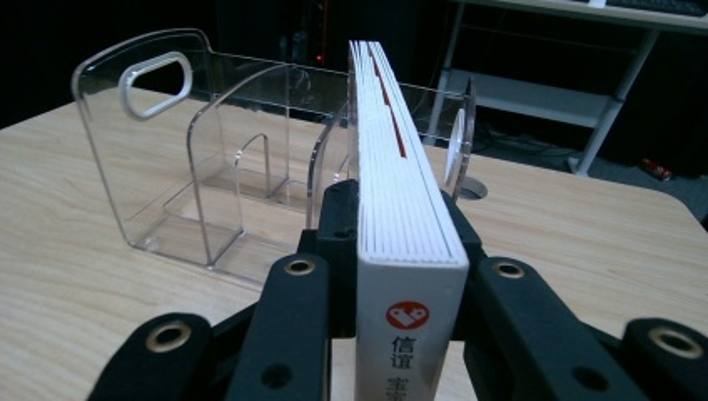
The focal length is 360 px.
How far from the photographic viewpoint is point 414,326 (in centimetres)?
7.3

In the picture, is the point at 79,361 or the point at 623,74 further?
the point at 623,74

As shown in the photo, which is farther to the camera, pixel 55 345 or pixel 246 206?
pixel 246 206

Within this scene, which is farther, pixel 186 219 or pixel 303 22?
pixel 303 22

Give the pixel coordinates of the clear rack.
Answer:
[207,192]

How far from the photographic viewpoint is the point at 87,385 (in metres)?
0.210

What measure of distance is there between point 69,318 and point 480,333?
11.01 inches

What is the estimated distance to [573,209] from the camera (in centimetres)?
39.0

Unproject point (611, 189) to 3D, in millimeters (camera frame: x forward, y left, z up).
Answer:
(430, -309, 13)

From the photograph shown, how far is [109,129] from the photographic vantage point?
25.1 centimetres

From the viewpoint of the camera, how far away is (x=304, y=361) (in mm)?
51

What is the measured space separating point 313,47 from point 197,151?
1680mm

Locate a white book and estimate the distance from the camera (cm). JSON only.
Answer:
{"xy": [393, 167], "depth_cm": 9.2}

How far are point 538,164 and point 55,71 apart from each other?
1.945 metres

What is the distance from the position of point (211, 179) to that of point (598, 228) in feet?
1.208

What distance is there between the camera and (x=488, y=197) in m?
0.395

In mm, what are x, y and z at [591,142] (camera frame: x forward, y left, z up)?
(1626, -1076, 259)

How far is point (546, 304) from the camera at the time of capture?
0.062 metres

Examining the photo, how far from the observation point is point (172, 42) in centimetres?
29.0
